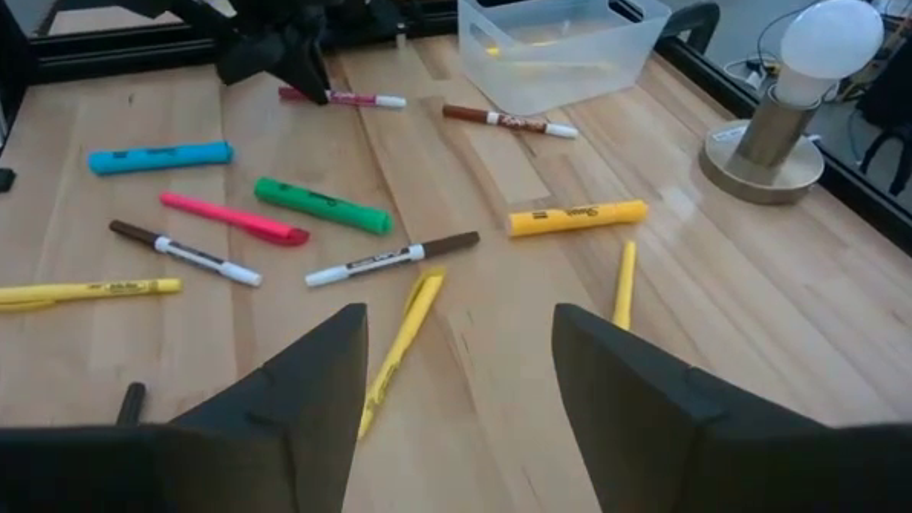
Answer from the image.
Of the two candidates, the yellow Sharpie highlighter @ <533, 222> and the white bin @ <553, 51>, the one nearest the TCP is the yellow Sharpie highlighter.
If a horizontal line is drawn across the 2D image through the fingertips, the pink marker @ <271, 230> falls above it.
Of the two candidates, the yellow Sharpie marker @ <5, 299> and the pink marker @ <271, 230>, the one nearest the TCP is the pink marker.
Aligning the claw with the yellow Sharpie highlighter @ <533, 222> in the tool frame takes 3.2 inches right and 2.7 inches down.
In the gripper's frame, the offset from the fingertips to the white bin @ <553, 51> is 4.7 inches right, 2.3 inches up and 16.2 inches forward.
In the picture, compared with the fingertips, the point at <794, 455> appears lower.
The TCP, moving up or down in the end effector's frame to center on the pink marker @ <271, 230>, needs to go 2.9 inches down.
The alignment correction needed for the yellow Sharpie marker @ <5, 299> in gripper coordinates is 11.5 inches left and 4.0 inches down.
